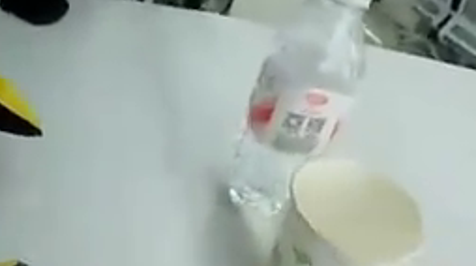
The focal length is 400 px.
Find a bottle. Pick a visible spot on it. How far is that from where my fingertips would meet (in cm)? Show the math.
Where the fingertips would meet: pixel (290, 256), depth ≈ 12.8 cm
Bottle: pixel (304, 90), depth ≈ 21.9 cm
Forward = object depth - fingertip depth = 21.9 - 12.8 = 9.1 cm
Right of the fingertips ≈ 1.4 cm
Down from the fingertips ≈ -5.7 cm
Straight-line distance = √(forward² + right² + down²) = √(9.1² + 1.4² + (-5.7)²) = 10.8 cm
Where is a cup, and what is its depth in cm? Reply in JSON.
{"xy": [351, 221], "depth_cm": 18.0}
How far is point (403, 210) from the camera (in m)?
0.193
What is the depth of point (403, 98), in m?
0.546
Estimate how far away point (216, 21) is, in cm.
56.6
